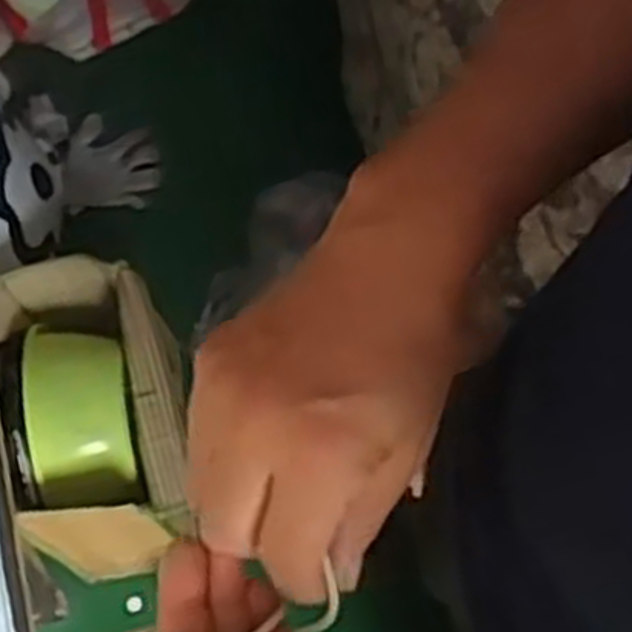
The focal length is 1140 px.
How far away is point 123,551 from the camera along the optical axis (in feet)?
4.678

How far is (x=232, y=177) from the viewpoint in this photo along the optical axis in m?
1.773

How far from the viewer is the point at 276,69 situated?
1852mm

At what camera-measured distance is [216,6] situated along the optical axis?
6.187 ft

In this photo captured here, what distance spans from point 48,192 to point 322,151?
0.465 metres

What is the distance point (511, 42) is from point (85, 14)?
1506 mm

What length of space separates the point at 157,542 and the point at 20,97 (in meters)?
0.769

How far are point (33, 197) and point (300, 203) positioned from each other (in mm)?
378

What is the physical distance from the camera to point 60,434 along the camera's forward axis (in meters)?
1.311

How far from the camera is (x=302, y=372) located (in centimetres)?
39.7

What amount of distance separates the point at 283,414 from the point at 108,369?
1.005 m

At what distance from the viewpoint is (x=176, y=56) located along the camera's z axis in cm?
186.3

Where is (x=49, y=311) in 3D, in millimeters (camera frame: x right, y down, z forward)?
(-334, -6, 1415)

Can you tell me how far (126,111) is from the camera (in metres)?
1.775

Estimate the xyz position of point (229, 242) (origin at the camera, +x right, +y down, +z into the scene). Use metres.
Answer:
(-0.131, -0.112, 1.715)

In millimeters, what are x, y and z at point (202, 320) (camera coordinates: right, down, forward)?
(-166, 6, 1642)

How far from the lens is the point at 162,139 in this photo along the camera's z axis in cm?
177.8

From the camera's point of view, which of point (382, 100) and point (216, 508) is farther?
point (382, 100)

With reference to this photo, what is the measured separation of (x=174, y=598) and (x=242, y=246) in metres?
1.290
